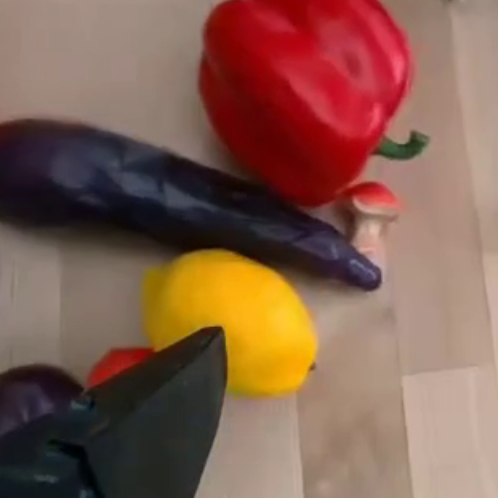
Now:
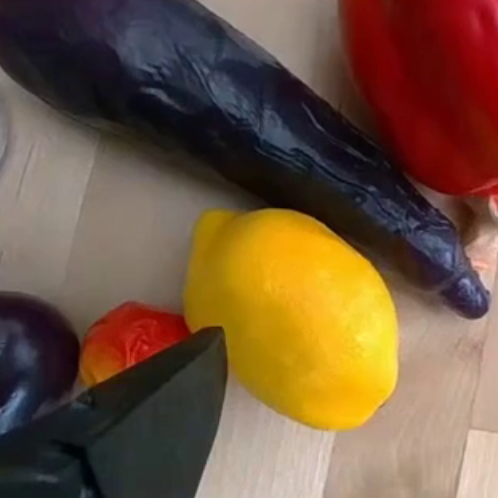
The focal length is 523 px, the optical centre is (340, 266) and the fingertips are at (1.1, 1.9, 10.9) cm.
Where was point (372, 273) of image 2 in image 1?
[275, 276]
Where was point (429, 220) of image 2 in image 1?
[311, 227]
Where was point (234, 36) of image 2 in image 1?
[130, 144]
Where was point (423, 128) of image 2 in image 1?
[278, 166]
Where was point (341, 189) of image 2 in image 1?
[236, 224]
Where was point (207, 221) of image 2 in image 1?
[148, 276]
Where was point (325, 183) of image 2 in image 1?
[223, 223]
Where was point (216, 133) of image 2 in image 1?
[136, 212]
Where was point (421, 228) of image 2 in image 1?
[306, 235]
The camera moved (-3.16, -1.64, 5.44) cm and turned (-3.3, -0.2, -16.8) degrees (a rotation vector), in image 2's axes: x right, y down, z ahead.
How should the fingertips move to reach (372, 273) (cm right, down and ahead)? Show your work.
In image 1: (275, 276)
Lens distortion: small
Without the rotation = (275, 276) rotated by (3.3, 0.2, 16.8) degrees = (281, 227)
Parallax in x = 281 − 372 = -91 px
Pixels from centre = 281 − 340 = -59 px
Depth = (focal length × move right − pixels from centre × move ahead) ÷ parallax = (523 × (-3.16) − (-59) × 5.44) ÷ (-91) = (-1652.68 − (-320.96)) ÷ (-91) = -1331.72 ÷ (-91) = 14.6 cm
Right of the camera = (x − centre x) × depth ÷ focal length = (372 − 340) × 14.6 ÷ 523 = 0.9 cm
Down from the camera = (y − centre y) × depth ÷ focal length = (273 − 266) × 14.6 ÷ 523 = 0.2 cm
Offset = (right, down, depth) − fingertips = (0.9, 0.2, 14.6) − (1.1, 1.9, 10.9) = (-0.2, -1.7, 3.7) cm
Between the fingers? no
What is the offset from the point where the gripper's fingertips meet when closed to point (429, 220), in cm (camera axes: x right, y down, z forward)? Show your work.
In image 1: (311, 227)
Lens distortion: small
Without the rotation = (311, 227) rotated by (3.3, 0.2, 16.8) degrees = (330, 190)
Parallax in x = 330 − 429 = -99 px
Pixels from centre = 330 − 340 = -10 px
Depth = (focal length × move right − pixels from centre × move ahead) ÷ parallax = (523 × (-3.16) − (-10) × 5.44) ÷ (-99) = (-1652.68 − (-54.4)) ÷ (-99) = -1598.28 ÷ (-99) = 16.1 cm
Right of the camera = (x − centre x) × depth ÷ focal length = (429 − 340) × 16.1 ÷ 523 = 2.7 cm
Down from the camera = (y − centre y) × depth ÷ focal length = (220 − 266) × 16.1 ÷ 523 = -1.4 cm
Offset = (right, down, depth) − fingertips = (2.7, -1.4, 16.1) − (1.1, 1.9, 10.9) = (1.6, -3.3, 5.2) cm
Between the fingers? no
